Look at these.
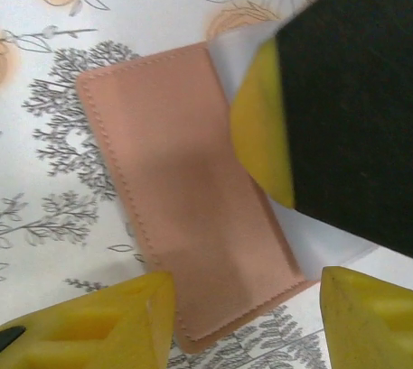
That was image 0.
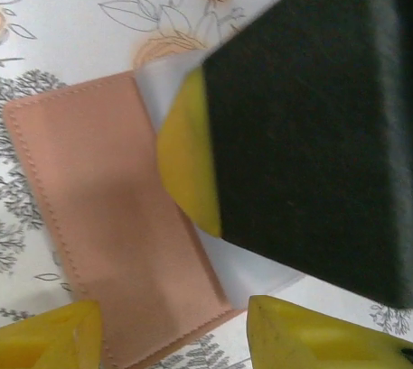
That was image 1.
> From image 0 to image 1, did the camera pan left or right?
right
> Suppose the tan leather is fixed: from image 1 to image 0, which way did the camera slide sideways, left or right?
left
